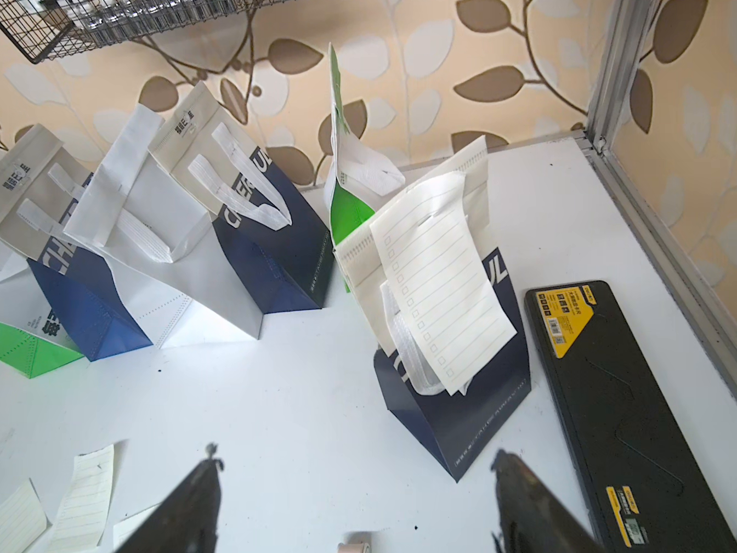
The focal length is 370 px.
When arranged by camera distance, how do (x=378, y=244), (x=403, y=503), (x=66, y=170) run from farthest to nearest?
(x=66, y=170) → (x=403, y=503) → (x=378, y=244)

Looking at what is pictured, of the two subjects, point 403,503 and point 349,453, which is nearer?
point 403,503

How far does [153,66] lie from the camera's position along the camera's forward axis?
0.57 metres

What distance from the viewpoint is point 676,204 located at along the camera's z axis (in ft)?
1.52

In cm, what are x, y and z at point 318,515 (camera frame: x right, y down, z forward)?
(-5.1, 22.5, 37.4)

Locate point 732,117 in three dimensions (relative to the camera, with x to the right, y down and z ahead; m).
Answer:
(0.351, -0.143, 0.371)

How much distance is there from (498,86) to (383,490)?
0.57 m

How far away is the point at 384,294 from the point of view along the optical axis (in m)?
0.24

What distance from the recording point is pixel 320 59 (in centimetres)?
57.0

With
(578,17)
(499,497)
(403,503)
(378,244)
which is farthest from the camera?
(578,17)

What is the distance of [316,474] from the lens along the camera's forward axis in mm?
399

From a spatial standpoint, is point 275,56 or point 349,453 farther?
point 275,56

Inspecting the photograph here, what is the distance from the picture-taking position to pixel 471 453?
0.36m

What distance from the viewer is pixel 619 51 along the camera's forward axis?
527mm

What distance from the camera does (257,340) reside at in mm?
523

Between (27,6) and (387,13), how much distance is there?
1.417 feet

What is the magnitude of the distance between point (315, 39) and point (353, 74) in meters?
0.07

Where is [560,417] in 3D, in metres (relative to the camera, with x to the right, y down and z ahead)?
(0.187, 0.129, 0.372)

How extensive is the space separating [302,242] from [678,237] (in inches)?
18.56

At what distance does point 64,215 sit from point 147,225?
15.1 cm

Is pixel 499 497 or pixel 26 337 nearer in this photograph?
pixel 499 497

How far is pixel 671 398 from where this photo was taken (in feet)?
1.23

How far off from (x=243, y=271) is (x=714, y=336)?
0.54m
